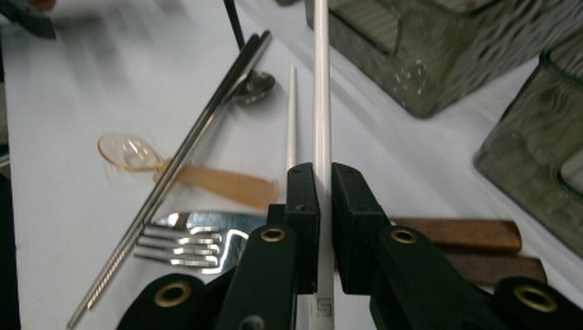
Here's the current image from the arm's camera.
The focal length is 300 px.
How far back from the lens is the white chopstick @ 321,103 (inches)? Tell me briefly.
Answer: The white chopstick @ 321,103 sits 5.5 inches from the camera.
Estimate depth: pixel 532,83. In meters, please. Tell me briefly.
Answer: From the lens, pixel 532,83 is about 0.129 meters away.
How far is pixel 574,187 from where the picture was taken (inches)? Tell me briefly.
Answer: From the viewpoint of this photo, pixel 574,187 is 5.3 inches away.
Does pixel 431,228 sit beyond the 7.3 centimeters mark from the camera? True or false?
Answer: true
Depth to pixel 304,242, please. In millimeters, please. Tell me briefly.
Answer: The camera sees pixel 304,242 at a depth of 73 millimeters.
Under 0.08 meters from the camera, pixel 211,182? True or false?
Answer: false
